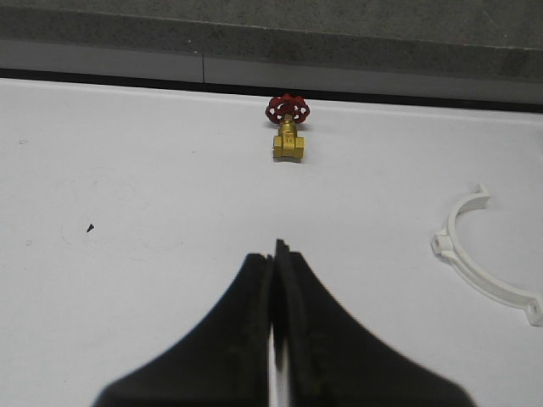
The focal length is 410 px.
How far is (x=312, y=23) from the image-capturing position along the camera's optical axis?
1.633 feet

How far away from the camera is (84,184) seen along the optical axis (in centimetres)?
42.4

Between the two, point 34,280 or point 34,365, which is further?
point 34,280

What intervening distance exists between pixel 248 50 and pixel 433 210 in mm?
284

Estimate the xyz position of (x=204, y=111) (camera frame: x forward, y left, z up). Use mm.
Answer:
(523, 85, 92)

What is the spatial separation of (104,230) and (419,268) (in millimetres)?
294

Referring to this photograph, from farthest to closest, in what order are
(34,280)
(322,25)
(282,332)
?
(322,25) → (34,280) → (282,332)

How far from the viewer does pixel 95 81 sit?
54.4 centimetres

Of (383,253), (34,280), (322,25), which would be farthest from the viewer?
(322,25)

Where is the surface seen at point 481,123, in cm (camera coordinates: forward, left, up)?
(55.0, -27.4, 8.1)

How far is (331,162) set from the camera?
1.569ft

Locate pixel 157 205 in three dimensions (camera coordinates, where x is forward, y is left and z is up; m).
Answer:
(0.414, 0.114, -0.021)

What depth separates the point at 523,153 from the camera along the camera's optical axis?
0.515 meters

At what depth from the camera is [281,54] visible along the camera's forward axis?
1.680ft

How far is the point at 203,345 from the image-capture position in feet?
0.238

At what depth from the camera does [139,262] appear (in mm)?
368

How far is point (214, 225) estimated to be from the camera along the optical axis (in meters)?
0.403

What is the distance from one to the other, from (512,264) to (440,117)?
8.80 inches

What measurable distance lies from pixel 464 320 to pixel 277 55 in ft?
1.159

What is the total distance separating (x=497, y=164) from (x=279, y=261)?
465 millimetres

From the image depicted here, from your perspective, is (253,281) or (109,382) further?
(109,382)

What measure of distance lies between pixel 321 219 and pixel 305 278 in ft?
1.042

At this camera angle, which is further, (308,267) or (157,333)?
(157,333)
